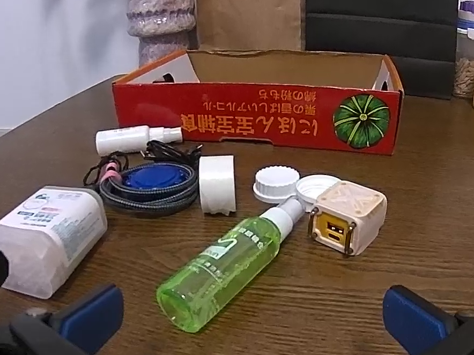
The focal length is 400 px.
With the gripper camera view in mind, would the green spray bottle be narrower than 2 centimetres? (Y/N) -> N
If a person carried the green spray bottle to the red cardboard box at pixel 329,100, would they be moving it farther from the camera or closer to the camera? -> farther
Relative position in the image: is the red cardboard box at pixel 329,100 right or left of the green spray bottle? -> right
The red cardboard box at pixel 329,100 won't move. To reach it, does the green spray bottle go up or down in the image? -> up
